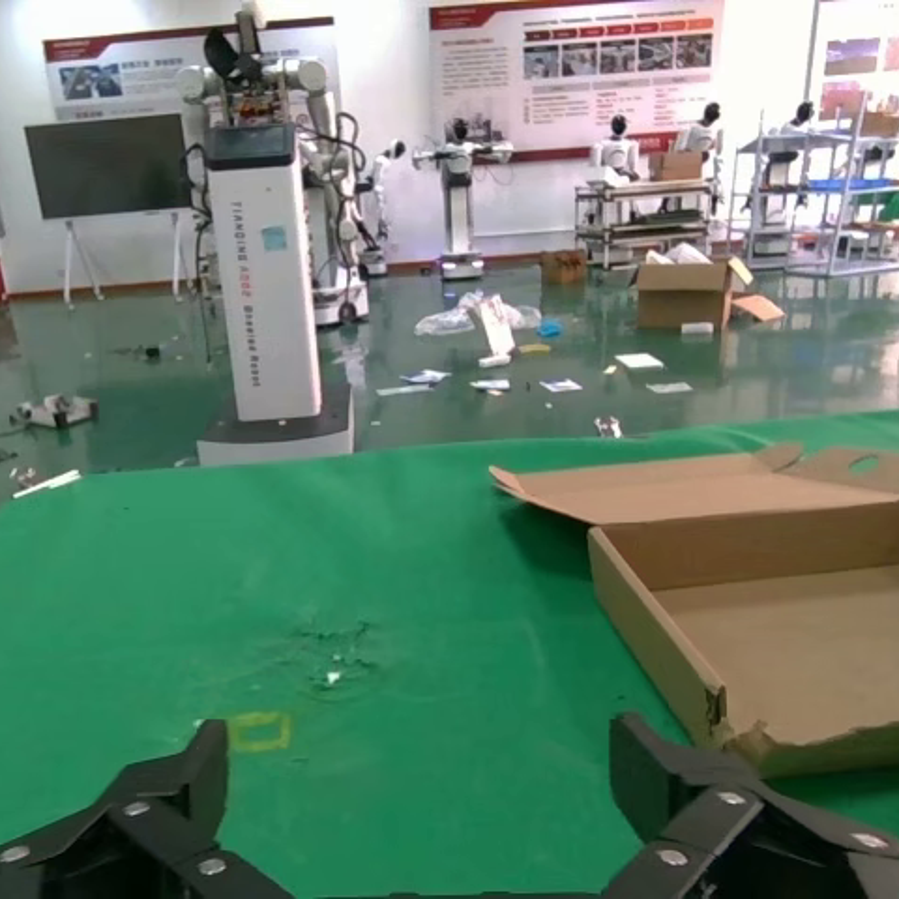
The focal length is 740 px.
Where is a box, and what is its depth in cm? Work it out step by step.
Pixel: (665, 167)
Endpoints: (650, 166), (701, 166)
Apparent size = 701 - 650 = 51 px
Real size ~ 36.8 cm
Distance from the camera = focal length * real size / apparent size = 740 * 36.8 / 51 = 534.0 cm
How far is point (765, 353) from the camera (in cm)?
370.5
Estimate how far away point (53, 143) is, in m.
6.08
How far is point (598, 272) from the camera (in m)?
5.82
